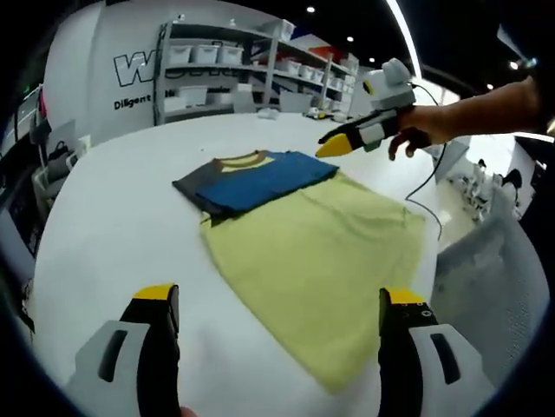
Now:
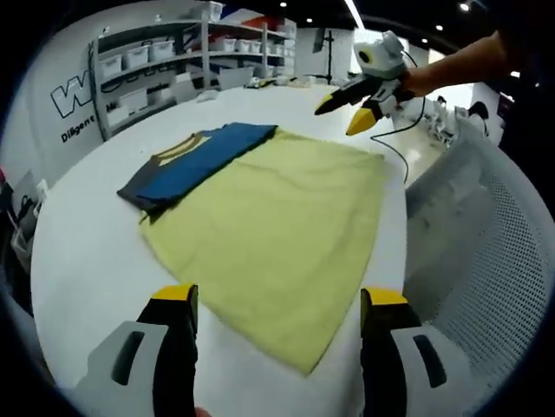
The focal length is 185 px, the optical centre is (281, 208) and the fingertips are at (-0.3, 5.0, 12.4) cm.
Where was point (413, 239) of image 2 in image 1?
[434, 297]
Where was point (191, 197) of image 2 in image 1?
[255, 214]
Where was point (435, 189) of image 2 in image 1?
[460, 259]
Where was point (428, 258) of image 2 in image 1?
[442, 317]
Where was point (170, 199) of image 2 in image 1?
[236, 210]
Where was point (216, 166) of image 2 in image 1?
[282, 191]
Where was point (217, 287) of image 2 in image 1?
[269, 305]
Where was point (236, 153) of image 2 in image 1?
[301, 184]
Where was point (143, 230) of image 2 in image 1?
[204, 232]
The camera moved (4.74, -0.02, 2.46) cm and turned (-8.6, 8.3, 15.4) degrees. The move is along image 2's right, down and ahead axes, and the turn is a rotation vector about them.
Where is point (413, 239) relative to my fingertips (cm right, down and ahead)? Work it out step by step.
Same point in image 1: (434, 297)
Lens distortion: too large to triangulate
Depth by eye ≈ 19.1 cm
Right of the camera ≈ 17.0 cm
Down from the camera ≈ 4.0 cm
From the fingertips = (right, down, depth) − fingertips = (17.0, 4.0, 19.1) − (-0.3, 5.0, 12.4) = (17.3, -1.0, 6.7) cm
Between the fingers? no
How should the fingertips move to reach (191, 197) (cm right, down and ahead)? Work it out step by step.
Same point in image 1: (255, 214)
Lens distortion: too large to triangulate
Depth by eye ≈ 23.1 cm
Right of the camera ≈ -12.3 cm
Down from the camera ≈ -1.5 cm
From the fingertips = (right, down, depth) − fingertips = (-12.3, -1.5, 23.1) − (-0.3, 5.0, 12.4) = (-12.0, -6.5, 10.7) cm
Between the fingers? no
